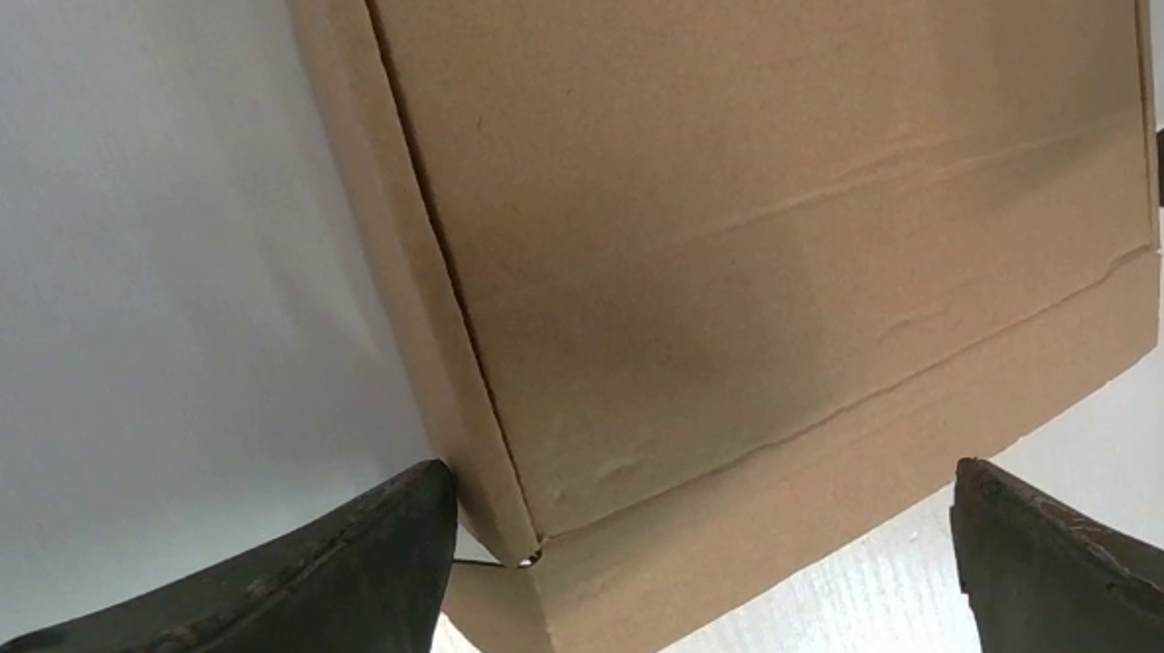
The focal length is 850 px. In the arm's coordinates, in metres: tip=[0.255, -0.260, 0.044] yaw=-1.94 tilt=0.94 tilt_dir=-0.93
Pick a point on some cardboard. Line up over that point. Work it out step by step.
Cardboard: pixel (744, 141)
Spot straight below the gripper: (671, 472)
Error right in the picture ≈ 0.016 m
Error up in the picture ≈ 0.061 m
Picture right, in the arm's axes = (cos(yaw), sin(yaw)) = (cos(-1.94), sin(-1.94)) = (-0.361, -0.933)
Picture up, in the arm's axes = (-sin(yaw), cos(yaw)) = (0.933, -0.361)
Move = error right × picture right + error up × picture up = 0.016 × (-0.361, -0.933) + 0.061 × (0.933, -0.361) = (0.051, -0.037) m
New position = tip + move = (0.255, -0.260) + (0.051, -0.037) = (0.306, -0.297) m
Distance to move = √(0.051² + (-0.037)²) = 0.063 m
Lined up to begin with (within 0.02 m)? 0.063 ≥ 0.02, so no
